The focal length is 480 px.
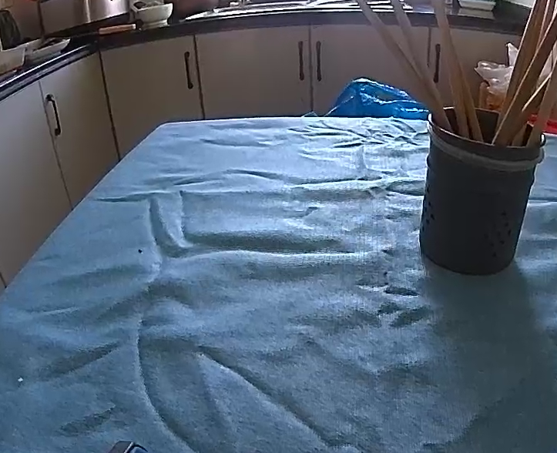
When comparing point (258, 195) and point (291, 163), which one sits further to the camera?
point (291, 163)

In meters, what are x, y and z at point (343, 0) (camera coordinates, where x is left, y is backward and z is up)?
(-0.211, -1.628, 0.857)

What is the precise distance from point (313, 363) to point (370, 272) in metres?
0.092

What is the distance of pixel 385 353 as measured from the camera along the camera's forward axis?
26.1 centimetres

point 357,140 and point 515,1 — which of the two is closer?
point 357,140

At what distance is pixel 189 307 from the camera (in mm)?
310

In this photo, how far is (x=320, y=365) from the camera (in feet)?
0.844

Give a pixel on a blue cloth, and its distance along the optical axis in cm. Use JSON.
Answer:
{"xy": [280, 411], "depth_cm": 23.2}

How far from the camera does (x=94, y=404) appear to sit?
9.62 inches

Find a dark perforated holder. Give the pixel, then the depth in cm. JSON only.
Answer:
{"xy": [474, 203], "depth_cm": 29.0}

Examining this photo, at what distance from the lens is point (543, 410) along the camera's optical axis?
21.0cm

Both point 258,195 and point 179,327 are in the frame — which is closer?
point 179,327

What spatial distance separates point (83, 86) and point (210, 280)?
1360 mm

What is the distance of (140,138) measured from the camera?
1672 millimetres

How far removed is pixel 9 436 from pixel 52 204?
1223 millimetres

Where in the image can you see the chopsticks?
[450, 51]

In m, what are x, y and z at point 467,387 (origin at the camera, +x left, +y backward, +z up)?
(-0.102, -0.232, -0.086)

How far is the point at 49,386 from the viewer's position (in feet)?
0.844

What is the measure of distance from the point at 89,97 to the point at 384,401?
153.8 centimetres

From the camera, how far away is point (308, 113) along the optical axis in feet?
5.048
